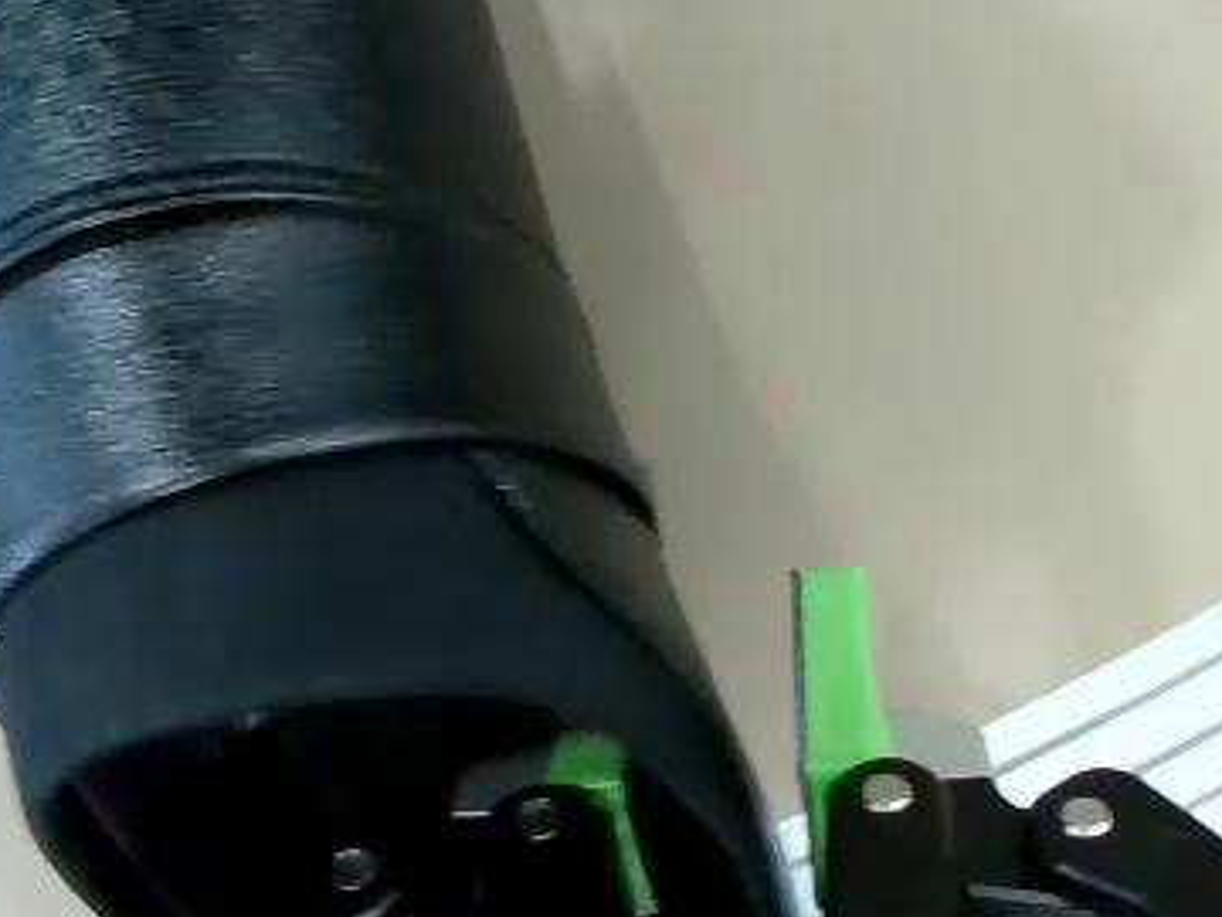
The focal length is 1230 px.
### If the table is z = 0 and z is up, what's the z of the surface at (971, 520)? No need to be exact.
0.00 m

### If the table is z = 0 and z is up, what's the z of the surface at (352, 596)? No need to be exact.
0.09 m

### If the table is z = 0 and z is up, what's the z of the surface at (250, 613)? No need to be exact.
0.09 m

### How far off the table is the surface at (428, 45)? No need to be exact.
0.05 m

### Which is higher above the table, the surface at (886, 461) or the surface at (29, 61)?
The surface at (29, 61)

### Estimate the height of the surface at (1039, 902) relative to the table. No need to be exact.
0.10 m

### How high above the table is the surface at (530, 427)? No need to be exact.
0.07 m

